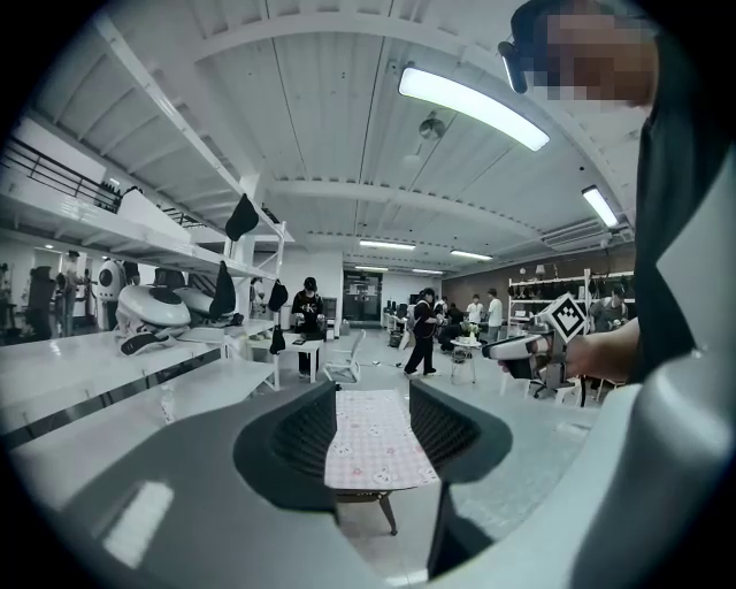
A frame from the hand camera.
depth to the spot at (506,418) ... 1.3 m
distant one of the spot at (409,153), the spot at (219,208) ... the spot at (409,153)
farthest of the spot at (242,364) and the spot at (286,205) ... the spot at (286,205)
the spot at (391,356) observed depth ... 3.6 m
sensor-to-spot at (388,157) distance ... 1.6 m
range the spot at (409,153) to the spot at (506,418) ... 3.0 m
